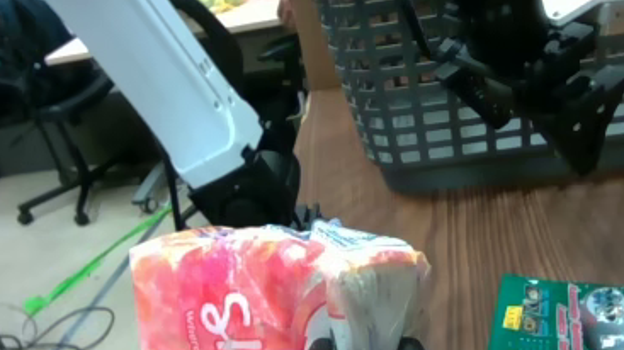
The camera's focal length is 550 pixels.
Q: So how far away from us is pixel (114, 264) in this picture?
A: 227.8 cm
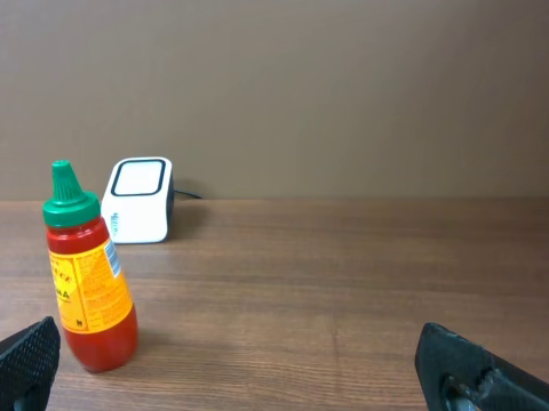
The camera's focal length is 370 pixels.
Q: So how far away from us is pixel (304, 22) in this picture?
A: 52.9 cm
